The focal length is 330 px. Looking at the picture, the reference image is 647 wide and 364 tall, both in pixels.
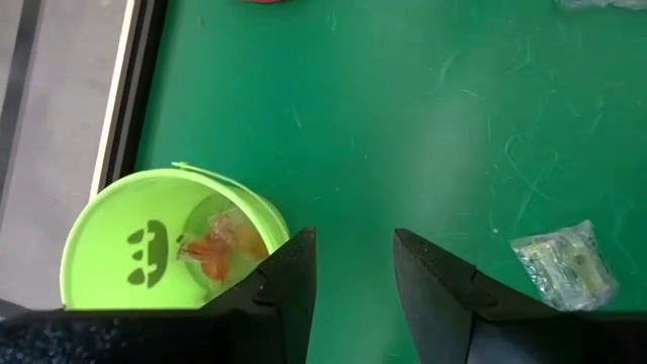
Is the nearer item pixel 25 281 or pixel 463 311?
pixel 463 311

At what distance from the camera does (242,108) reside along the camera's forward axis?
1.021 ft

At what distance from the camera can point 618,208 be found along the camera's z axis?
11.17 inches

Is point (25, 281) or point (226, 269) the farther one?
point (25, 281)

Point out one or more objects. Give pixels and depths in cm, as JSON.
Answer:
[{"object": "lime-green cup", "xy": [152, 243], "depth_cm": 28.0}, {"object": "orange sweet", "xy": [215, 252], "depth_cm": 29.4}]

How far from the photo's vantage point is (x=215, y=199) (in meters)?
0.31

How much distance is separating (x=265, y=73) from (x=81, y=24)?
1321 mm

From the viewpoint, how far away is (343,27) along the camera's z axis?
30.0 centimetres

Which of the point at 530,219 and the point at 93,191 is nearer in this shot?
the point at 530,219

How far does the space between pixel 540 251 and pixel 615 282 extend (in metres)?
0.07

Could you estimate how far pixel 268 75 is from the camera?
0.31 meters

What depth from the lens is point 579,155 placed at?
0.28 metres

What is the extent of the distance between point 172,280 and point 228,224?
0.244 feet

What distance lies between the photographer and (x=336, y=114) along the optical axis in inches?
11.95

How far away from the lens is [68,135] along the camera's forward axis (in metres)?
1.22

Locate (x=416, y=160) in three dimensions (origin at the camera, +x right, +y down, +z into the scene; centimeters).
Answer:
(8.2, -2.3, 29.9)

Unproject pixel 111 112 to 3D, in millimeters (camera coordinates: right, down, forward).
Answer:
(-209, -70, 315)

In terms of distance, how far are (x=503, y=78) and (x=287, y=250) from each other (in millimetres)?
285
